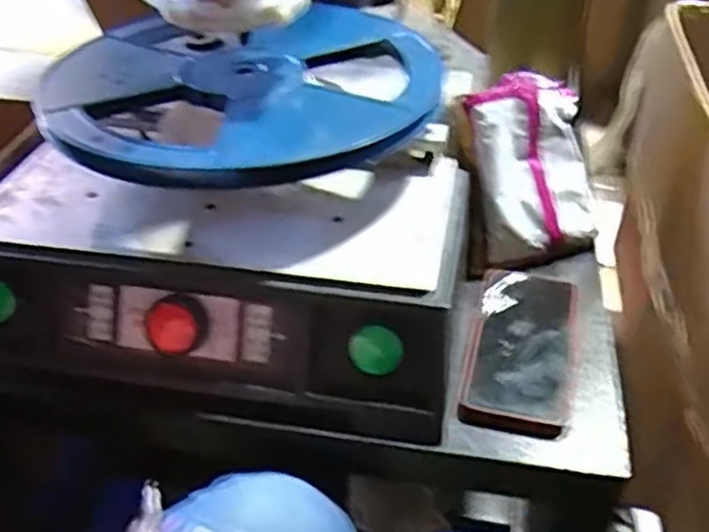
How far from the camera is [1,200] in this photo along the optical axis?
0.575 meters

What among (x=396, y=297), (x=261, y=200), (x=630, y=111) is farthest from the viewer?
(x=630, y=111)

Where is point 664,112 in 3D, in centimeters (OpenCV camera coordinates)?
(38.1, -18.8, 92.0)

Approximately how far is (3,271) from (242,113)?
213 millimetres

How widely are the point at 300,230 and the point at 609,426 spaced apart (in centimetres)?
25.4

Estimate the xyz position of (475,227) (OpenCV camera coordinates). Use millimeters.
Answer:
(105, -33, 647)

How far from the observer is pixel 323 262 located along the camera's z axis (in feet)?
1.714

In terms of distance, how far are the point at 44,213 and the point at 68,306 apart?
0.260 feet

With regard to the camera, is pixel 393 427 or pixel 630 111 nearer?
pixel 393 427

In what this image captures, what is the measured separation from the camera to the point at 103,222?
554 millimetres

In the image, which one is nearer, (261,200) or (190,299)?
(190,299)

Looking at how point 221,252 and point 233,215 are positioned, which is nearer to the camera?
point 221,252

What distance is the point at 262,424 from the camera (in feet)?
1.695

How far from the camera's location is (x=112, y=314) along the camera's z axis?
53.6cm

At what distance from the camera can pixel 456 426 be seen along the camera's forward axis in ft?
1.670

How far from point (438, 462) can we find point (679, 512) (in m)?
0.266

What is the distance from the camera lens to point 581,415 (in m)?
0.509

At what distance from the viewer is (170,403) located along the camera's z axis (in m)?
0.524

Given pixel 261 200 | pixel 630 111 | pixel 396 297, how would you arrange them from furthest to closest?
1. pixel 630 111
2. pixel 261 200
3. pixel 396 297

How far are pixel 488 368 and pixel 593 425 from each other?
0.274 ft

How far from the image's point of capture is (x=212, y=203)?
0.576m

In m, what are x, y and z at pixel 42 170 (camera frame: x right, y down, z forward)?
(-0.261, -0.079, 0.612)

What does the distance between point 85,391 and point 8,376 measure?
59mm
